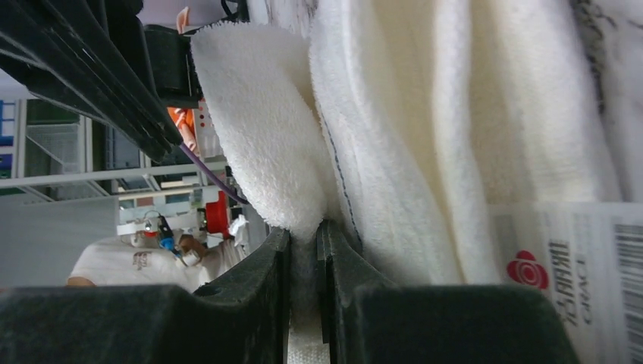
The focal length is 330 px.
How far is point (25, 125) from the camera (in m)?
1.922
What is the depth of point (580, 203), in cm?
6.5
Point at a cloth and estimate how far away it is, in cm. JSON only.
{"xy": [331, 163], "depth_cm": 13.9}
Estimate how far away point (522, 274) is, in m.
0.080
